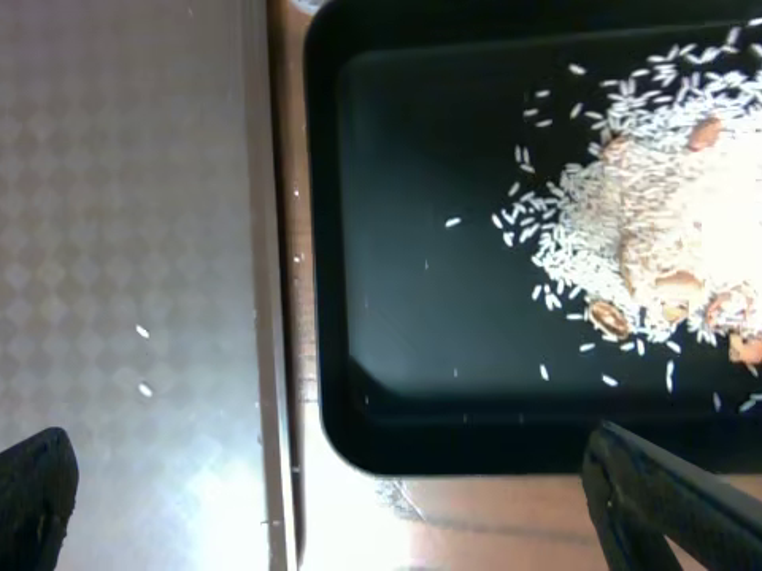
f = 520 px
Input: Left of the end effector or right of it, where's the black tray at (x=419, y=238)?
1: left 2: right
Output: 2
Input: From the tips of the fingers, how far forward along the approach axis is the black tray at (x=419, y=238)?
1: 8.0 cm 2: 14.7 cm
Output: 2
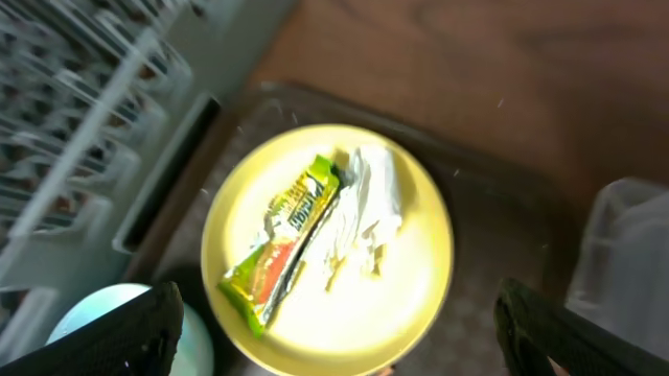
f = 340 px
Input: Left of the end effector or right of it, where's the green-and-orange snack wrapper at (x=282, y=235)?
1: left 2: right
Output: 1
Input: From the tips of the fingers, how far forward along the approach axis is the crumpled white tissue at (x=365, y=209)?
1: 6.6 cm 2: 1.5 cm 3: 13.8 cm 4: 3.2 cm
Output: 3
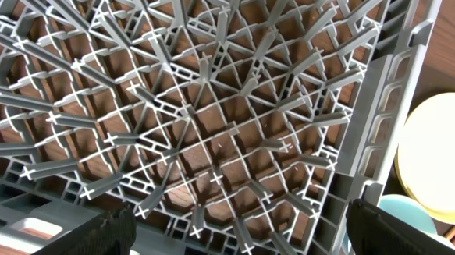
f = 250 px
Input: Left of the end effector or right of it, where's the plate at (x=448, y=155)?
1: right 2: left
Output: 1
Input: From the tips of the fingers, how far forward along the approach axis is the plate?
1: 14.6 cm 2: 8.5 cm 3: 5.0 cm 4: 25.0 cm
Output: 4
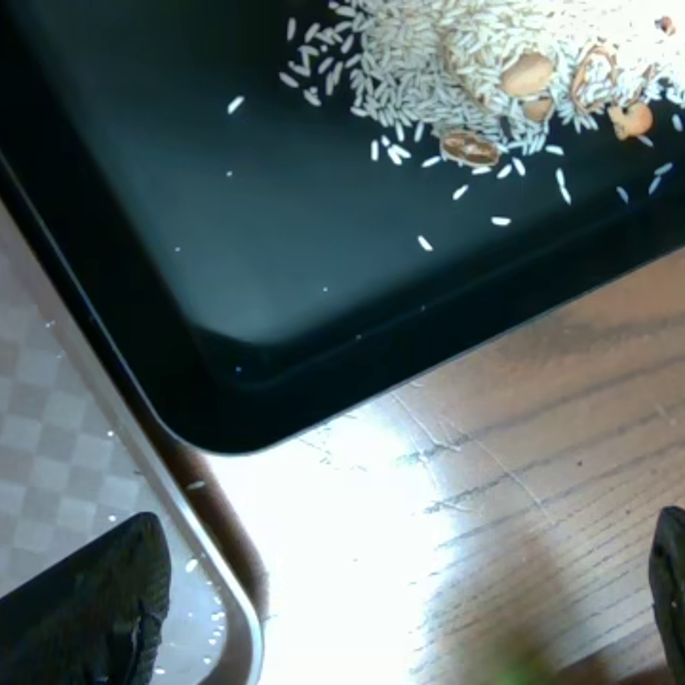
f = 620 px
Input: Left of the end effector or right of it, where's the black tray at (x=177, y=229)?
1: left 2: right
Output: 1
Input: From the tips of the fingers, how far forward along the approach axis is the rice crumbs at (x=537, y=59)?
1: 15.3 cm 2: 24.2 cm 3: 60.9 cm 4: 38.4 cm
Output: 1
